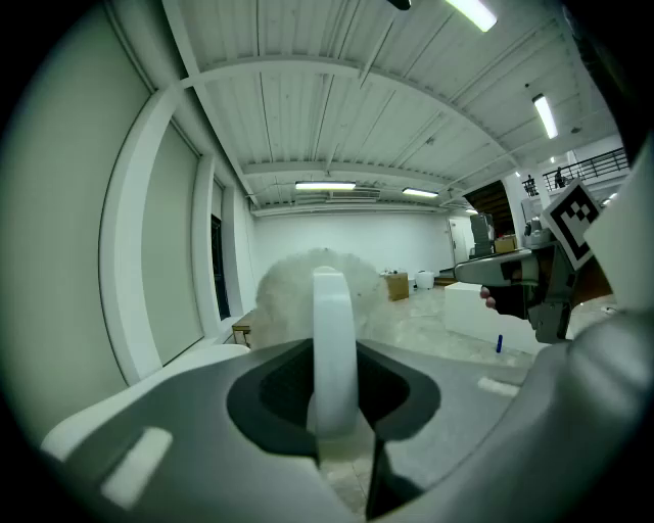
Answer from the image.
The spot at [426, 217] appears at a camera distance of 4.35 metres.
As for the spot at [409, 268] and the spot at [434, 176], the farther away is the spot at [409, 268].
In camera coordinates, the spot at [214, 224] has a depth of 1.89 metres.
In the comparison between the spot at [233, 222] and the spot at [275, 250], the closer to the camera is the spot at [233, 222].
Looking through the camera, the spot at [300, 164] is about 2.21 metres away.
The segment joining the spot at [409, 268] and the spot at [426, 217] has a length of 1.84 metres.
